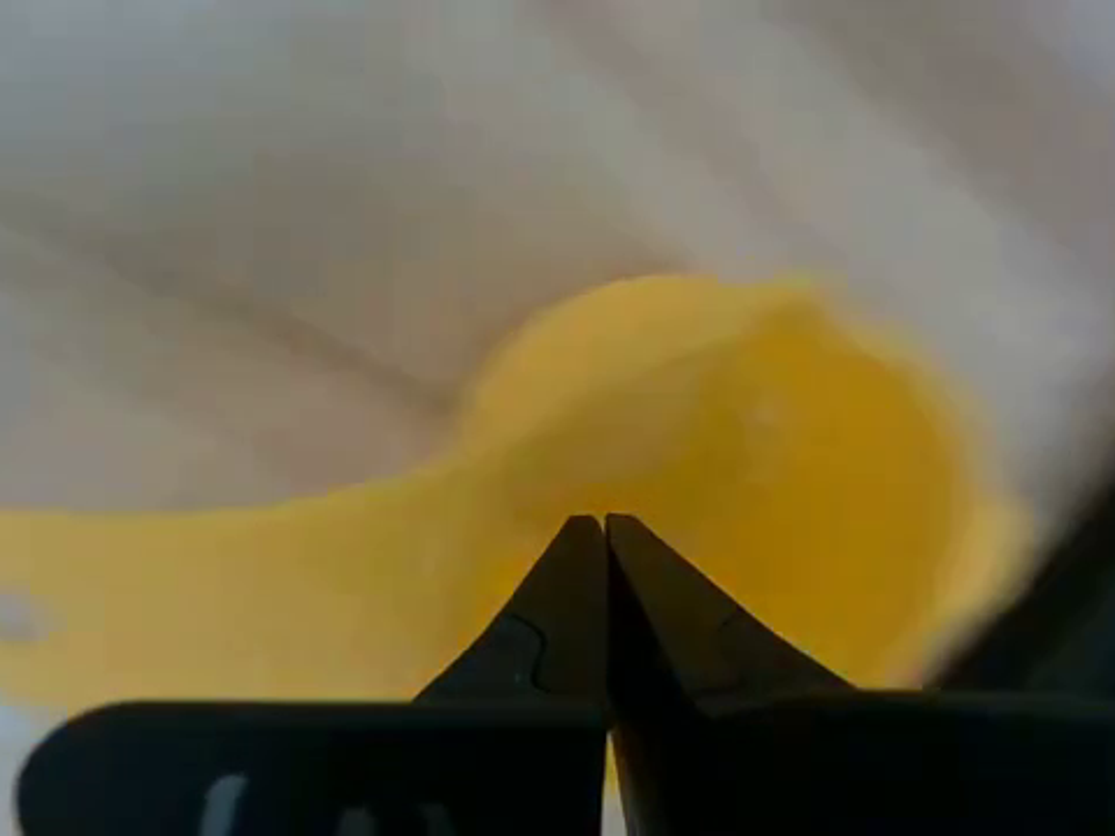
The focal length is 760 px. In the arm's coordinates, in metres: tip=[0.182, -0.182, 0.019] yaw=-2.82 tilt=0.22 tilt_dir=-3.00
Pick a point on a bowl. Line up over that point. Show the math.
Bowl: at (537, 474)
Where the gripper would land: (530, 439)
Offset right in the image ≈ 0.002 m
Offset up in the image ≈ -0.008 m
Image right, in the arm's axes = (cos(yaw), sin(yaw)) = (cos(-2.82), sin(-2.82)) = (-0.949, -0.316)
Image up, in the arm's axes = (-sin(yaw), cos(yaw)) = (0.316, -0.949)
Move = offset right × image right + offset up × image up = 0.002 × (-0.949, -0.316) + (-0.008) × (0.316, -0.949) = (-0.004, 0.007) m
Target = tip + move = (0.182, -0.182) + (-0.004, 0.007) = (0.178, -0.175) m
Distance to move = √((-0.004)² + 0.007²) = 0.008 m
Lined up before the move (within 0.02 m)? 0.008 < 0.02, so yes
